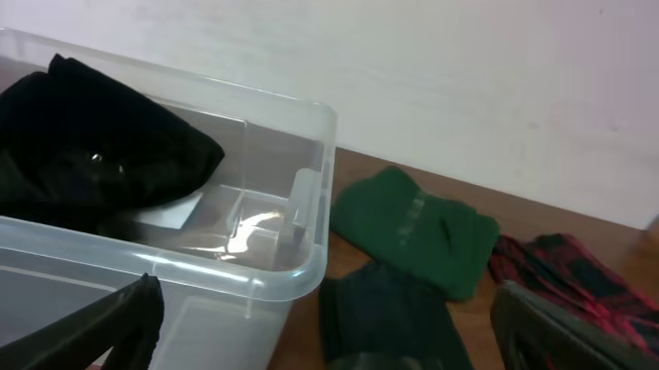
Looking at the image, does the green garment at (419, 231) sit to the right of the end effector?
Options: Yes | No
Yes
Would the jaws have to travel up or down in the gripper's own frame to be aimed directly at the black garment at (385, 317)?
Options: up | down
down
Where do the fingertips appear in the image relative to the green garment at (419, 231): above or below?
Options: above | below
below
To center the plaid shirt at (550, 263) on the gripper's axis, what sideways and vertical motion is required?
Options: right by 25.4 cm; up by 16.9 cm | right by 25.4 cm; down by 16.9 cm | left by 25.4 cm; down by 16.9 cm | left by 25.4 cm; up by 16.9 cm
right by 25.4 cm; down by 16.9 cm
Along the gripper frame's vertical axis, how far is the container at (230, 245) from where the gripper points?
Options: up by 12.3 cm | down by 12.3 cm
down by 12.3 cm
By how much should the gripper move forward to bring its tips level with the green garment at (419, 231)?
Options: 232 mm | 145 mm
232 mm
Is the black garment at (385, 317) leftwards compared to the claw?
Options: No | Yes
No
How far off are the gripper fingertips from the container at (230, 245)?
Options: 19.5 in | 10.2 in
10.2 in
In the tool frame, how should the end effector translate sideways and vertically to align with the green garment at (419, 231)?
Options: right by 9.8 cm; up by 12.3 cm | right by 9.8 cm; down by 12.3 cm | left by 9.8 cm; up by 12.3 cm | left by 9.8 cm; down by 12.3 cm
right by 9.8 cm; down by 12.3 cm
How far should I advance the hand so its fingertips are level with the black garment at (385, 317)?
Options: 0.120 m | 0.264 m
0.120 m
